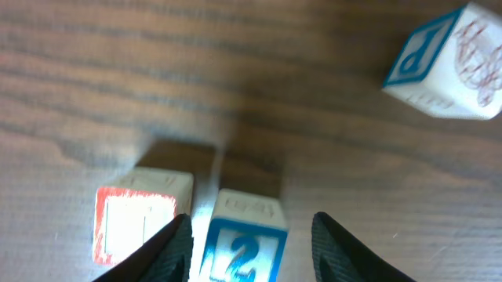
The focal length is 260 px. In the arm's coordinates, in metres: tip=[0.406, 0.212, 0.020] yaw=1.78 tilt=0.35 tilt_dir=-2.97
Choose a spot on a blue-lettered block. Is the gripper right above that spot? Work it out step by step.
Blue-lettered block: at (248, 228)
Going straight down, the gripper lands at: (248, 233)
Gap right in the image ≈ 0.000 m
Gap up in the image ≈ 0.002 m
Image right, in the arm's axes = (cos(yaw), sin(yaw)) = (cos(1.78), sin(1.78)) = (-0.208, 0.978)
Image up, in the arm's axes = (-sin(yaw), cos(yaw)) = (-0.978, -0.208)
Move = gap right × image right + gap up × image up = 0.000 × (-0.208, 0.978) + 0.002 × (-0.978, -0.208) = (-0.002, 0.000) m
Goal = tip + move = (0.406, 0.212) + (-0.002, 0.000) = (0.404, 0.212) m
Length of the move = √((-0.002)² + 0.000²) = 0.002 m
Lined up (within 0.02 m)? 0.002 < 0.02, so yes
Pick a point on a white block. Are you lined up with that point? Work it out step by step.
White block: at (445, 75)
Going straight down, the gripper lands at: (248, 233)
Gap right in the image ≈ 0.069 m
Gap up in the image ≈ 0.058 m
Image right, in the arm's axes = (cos(yaw), sin(yaw)) = (cos(1.78), sin(1.78)) = (-0.208, 0.978)
Image up, in the arm's axes = (-sin(yaw), cos(yaw)) = (-0.978, -0.208)
Move = gap right × image right + gap up × image up = 0.069 × (-0.208, 0.978) + 0.058 × (-0.978, -0.208) = (-0.071, 0.055) m
Goal = tip + move = (0.406, 0.212) + (-0.071, 0.055) = (0.335, 0.267) m
Length of the move = √((-0.071)² + 0.055²) = 0.090 m
Lined up (within 0.02 m)? 0.090 ≥ 0.02, so no
